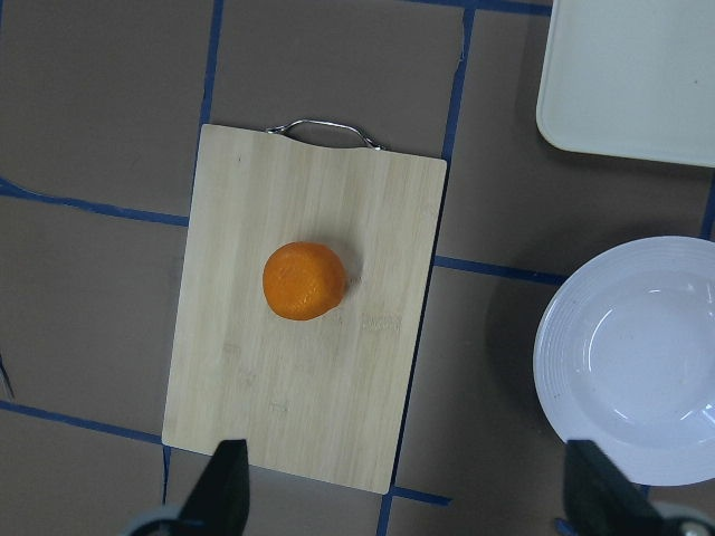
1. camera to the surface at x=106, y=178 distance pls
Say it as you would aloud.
twenty-one inches
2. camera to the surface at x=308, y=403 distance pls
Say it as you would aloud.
twenty inches
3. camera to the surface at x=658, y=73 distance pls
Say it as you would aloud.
eighteen inches
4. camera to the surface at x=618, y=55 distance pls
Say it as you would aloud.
eighteen inches
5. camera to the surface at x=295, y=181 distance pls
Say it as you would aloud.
twenty inches
